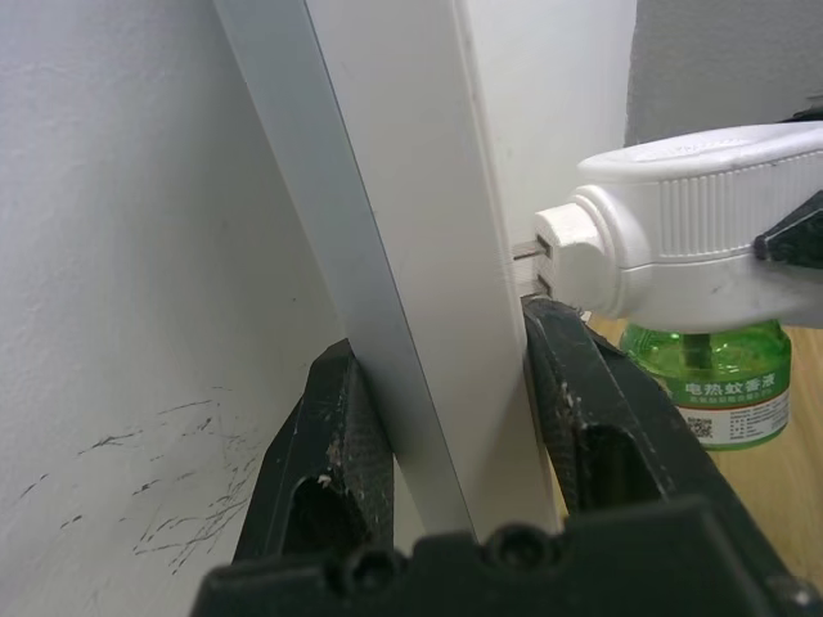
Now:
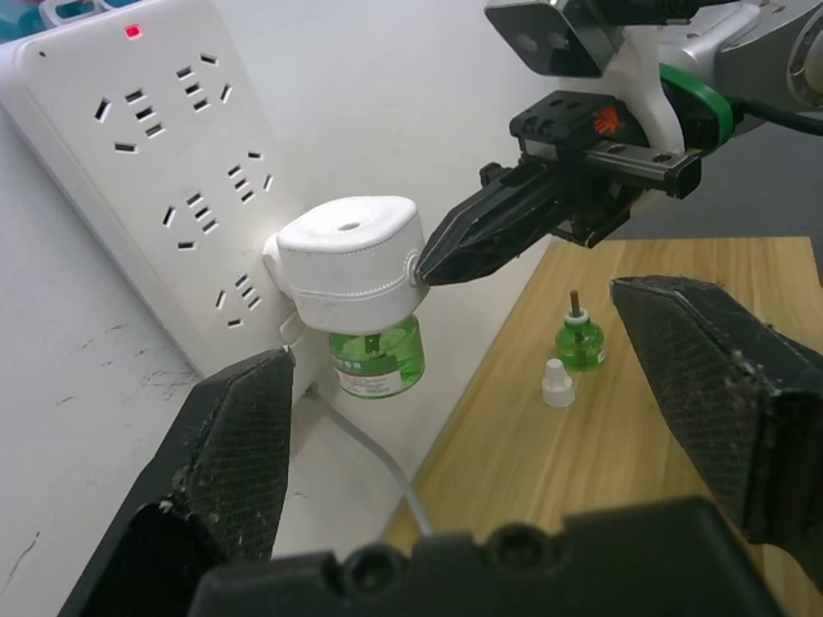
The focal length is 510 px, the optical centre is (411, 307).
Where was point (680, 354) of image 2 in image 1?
on the gripper
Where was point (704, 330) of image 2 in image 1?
on the gripper
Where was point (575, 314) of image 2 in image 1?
hidden
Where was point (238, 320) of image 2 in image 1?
hidden
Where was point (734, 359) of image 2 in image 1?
on the gripper
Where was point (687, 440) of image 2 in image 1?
on the gripper
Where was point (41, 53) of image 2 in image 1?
out of view
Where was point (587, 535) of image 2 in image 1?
on the gripper
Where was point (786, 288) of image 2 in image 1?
out of view
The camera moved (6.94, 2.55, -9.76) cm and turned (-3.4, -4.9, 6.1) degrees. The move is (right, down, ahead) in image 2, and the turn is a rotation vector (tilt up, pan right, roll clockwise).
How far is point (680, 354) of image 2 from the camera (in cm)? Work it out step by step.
Match in image 1: it moves with the camera, so can't triangulate
Depth ≈ 8.1 cm
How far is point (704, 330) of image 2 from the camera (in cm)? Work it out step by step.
Match in image 1: it moves with the camera, so can't triangulate
Depth ≈ 7.4 cm
